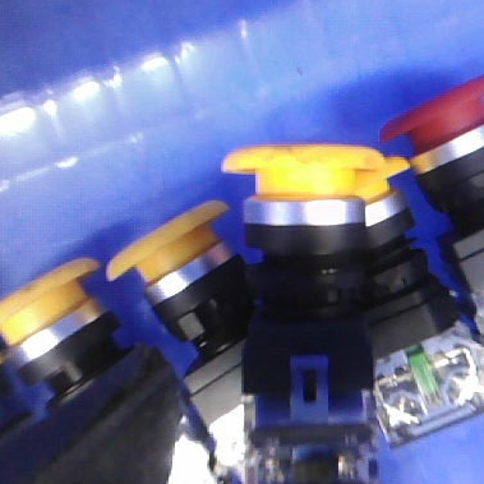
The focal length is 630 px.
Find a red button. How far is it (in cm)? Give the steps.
Position in the image: (451, 114)
Edge pixels: (437, 97), (456, 136)
Apparent span = sqrt((456 - 437)**2 + (136 - 97)**2) = 43 px
Real span ~ 1.1 cm
Depth = focal length * real span / apparent span = 630 * 1.1 / 43 = 16.1 cm
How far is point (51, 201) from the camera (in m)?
0.179
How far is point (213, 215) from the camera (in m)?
0.154
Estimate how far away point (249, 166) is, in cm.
12.7
